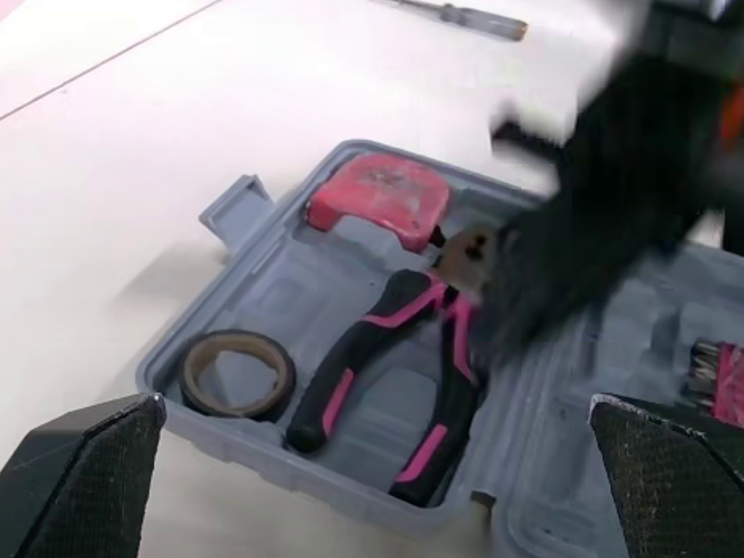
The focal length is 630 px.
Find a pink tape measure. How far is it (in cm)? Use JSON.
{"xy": [382, 194], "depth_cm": 30.4}
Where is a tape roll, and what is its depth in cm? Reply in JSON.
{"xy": [240, 372], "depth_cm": 23.6}
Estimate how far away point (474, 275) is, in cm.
27.3
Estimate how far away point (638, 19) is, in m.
0.154
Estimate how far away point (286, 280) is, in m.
0.273
